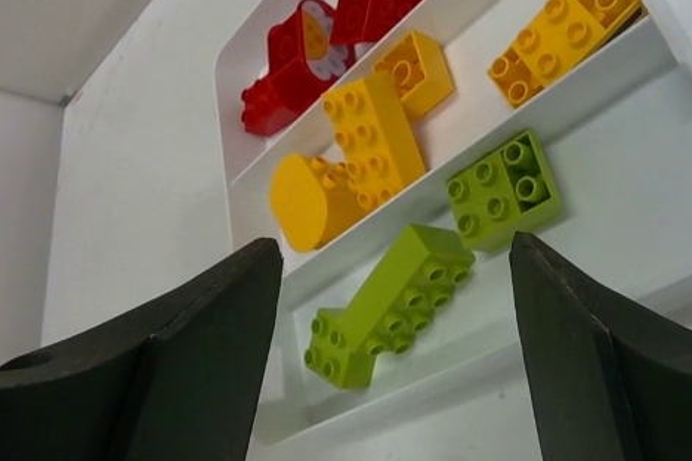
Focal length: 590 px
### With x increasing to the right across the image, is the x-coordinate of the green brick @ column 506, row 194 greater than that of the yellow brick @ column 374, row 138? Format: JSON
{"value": "yes"}

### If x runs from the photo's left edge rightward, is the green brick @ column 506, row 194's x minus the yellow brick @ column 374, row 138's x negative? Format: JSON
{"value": "no"}

